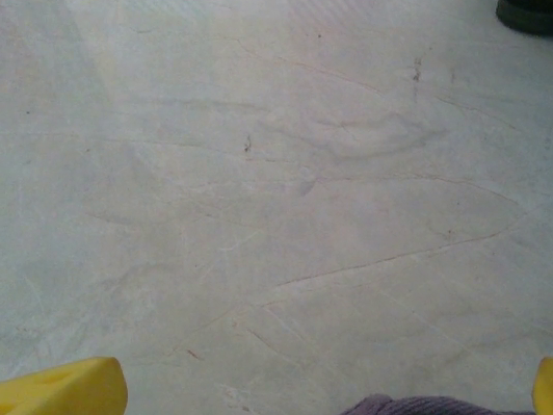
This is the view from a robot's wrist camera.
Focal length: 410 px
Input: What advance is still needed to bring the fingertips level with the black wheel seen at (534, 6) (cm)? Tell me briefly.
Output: Around 24.6 centimeters to go.
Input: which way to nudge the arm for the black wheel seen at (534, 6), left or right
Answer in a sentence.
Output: I'd say right.
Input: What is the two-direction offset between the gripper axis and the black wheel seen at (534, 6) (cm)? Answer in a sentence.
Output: It's 14.3 centimeters right and 8.7 centimeters up in the gripper's frame.
